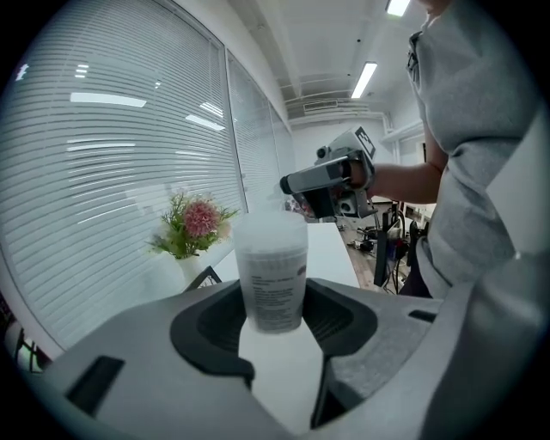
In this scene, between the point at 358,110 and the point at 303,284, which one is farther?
the point at 358,110

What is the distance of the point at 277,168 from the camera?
5.886ft

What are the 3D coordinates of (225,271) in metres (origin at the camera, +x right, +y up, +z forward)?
(-0.219, -0.240, 0.532)

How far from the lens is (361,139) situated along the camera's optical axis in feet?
0.557

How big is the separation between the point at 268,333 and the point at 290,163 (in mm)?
3113

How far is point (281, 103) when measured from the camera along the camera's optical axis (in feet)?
8.406

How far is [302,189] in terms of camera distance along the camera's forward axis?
15.4 centimetres

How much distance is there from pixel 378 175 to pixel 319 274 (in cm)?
38.6

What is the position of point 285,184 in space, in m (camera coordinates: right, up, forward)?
(0.014, 0.043, 0.160)

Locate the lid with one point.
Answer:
[271, 229]

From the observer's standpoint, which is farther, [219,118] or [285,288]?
[219,118]

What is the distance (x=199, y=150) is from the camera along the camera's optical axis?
0.541m

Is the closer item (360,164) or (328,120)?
(360,164)

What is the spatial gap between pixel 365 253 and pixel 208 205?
7.410ft

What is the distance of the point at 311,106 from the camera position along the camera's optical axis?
301.2 cm

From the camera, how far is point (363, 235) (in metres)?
2.157

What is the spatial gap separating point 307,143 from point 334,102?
1500mm

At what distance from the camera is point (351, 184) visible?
0.189 meters
